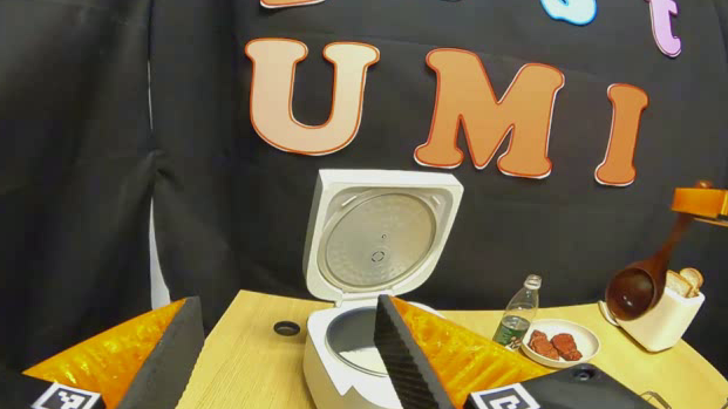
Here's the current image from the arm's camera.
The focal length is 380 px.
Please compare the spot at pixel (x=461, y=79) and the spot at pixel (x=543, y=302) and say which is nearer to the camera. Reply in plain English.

The spot at pixel (x=461, y=79) and the spot at pixel (x=543, y=302) differ in depth, and the closer of them is the spot at pixel (x=461, y=79).

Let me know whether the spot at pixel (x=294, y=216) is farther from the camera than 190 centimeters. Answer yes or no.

no

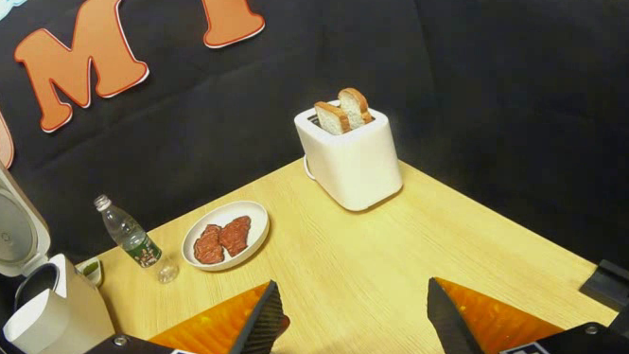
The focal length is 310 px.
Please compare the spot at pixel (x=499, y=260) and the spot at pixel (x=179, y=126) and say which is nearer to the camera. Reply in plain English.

The spot at pixel (x=499, y=260) and the spot at pixel (x=179, y=126) differ in depth, and the closer of them is the spot at pixel (x=499, y=260).

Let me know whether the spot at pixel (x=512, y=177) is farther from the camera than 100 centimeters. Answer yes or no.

no

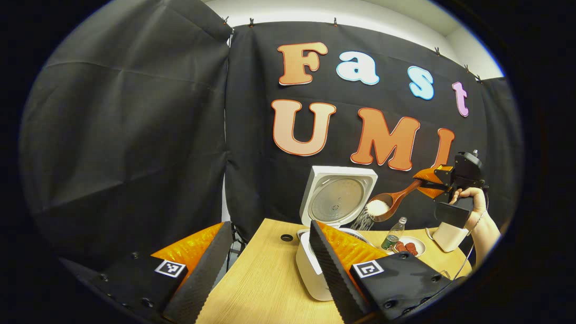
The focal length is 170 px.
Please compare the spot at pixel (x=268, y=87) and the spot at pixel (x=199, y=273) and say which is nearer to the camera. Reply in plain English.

The spot at pixel (x=268, y=87) and the spot at pixel (x=199, y=273) differ in depth, and the closer of them is the spot at pixel (x=199, y=273).

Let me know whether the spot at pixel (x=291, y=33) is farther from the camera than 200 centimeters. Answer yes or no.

no

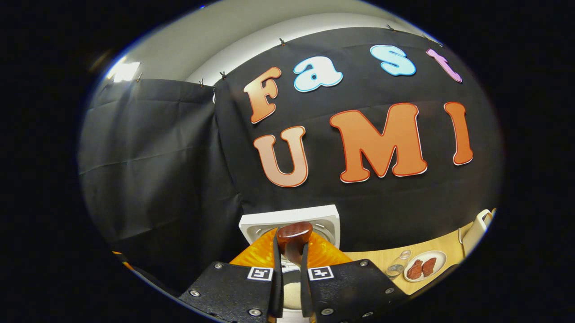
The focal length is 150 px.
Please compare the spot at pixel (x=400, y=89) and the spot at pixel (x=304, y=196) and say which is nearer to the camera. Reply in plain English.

The spot at pixel (x=400, y=89) and the spot at pixel (x=304, y=196) differ in depth, and the closer of them is the spot at pixel (x=400, y=89).

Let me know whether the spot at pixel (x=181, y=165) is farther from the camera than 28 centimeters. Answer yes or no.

yes

